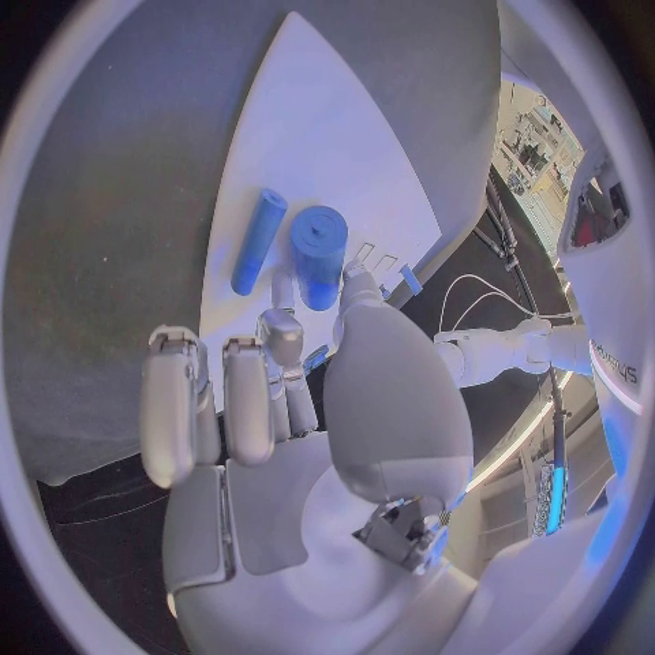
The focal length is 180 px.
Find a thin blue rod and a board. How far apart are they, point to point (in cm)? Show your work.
Thin blue rod: at (258, 240), depth ~ 8.1 cm
Board: at (341, 123), depth ~ 6.9 cm
Difference across the image ~ 6.1 cm
Depth difference = 8.1 - 6.9 = 1.2 cm
Total distance = sqrt(difference across the image**2 + depth difference**2) = sqrt(6.1**2 + 1.2**2) = 6.2 cm
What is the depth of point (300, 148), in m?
0.069
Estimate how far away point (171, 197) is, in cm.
5.4
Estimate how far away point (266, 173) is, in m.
0.071
